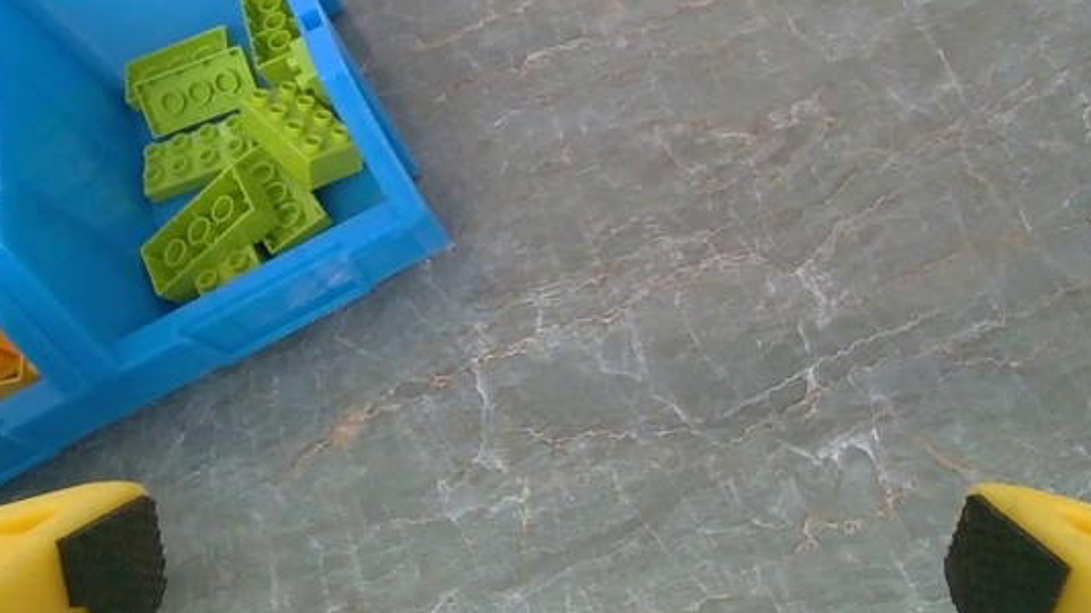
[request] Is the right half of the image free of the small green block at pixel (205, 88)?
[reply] yes
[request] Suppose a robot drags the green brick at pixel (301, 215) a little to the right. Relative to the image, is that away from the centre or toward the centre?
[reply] toward the centre
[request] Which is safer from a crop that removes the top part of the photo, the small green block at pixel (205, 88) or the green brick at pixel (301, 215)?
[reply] the green brick
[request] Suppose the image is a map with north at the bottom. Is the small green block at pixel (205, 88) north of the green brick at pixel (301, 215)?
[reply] no
